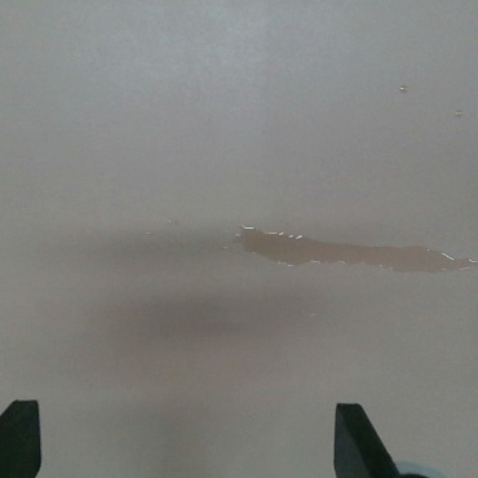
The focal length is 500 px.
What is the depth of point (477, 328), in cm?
60.0
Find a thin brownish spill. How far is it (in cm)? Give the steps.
Pixel: (278, 246)
Opposite edges: (237, 242), (470, 268)
Span in pixels = √((470 − 237)² + (268 − 242)²) = 234 px
True span ≈ 27.5 cm
Distance = focal length × true span ÷ span in pixels = 500 × 27.5 ÷ 234 = 58.8 cm
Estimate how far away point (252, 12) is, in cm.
53.0
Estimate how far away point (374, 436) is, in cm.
12.8
